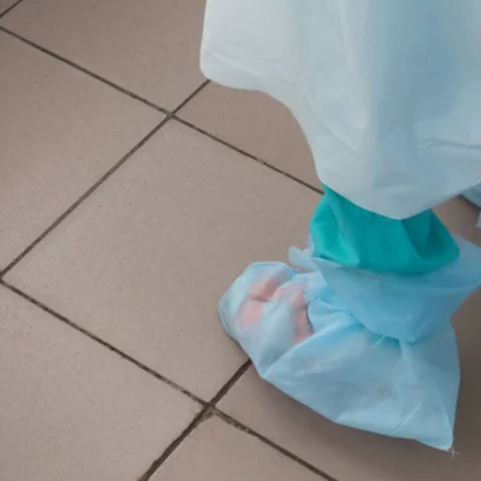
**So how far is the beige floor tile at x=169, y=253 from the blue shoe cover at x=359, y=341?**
0.28 m

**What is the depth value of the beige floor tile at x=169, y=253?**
1.84 m

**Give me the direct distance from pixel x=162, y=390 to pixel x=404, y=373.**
0.26 m

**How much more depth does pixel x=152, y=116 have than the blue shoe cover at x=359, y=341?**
0.28 m

